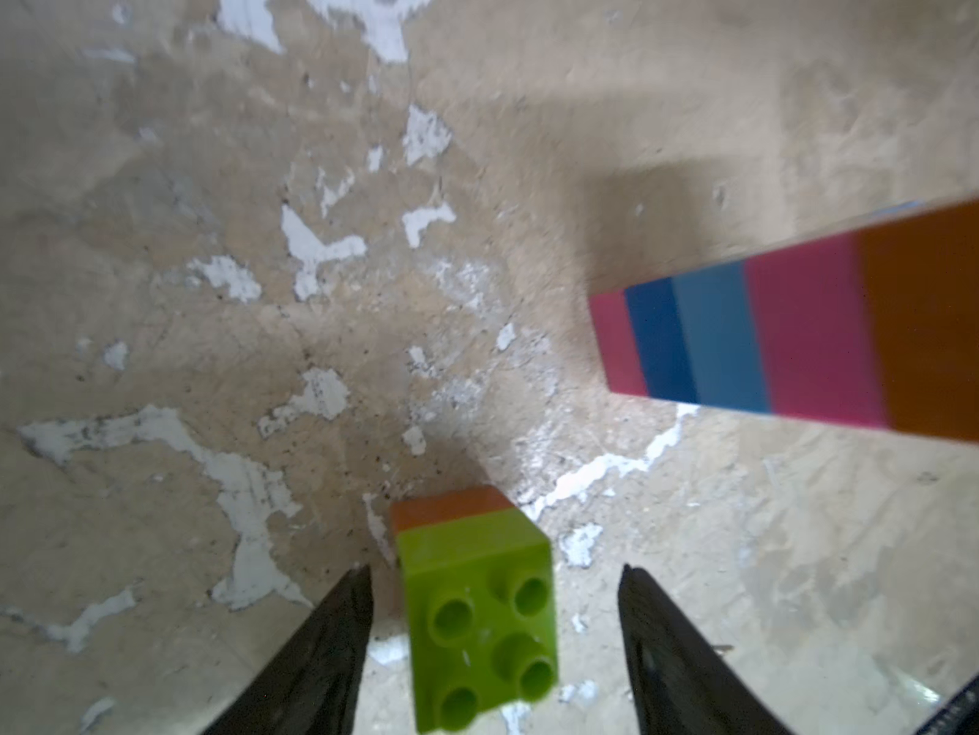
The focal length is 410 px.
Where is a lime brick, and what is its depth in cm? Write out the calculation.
Pixel: (478, 577)
Edge pixels: (408, 628), (554, 611)
Apparent span = sqrt((554 - 408)**2 + (628 - 611)**2) = 147 px
Actual span ~ 3.0 cm
Depth = focal length * actual span / apparent span = 410 * 3.0 / 147 = 8.4 cm
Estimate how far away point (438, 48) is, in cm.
11.9
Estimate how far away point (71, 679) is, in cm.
9.3
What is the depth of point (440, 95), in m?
0.120
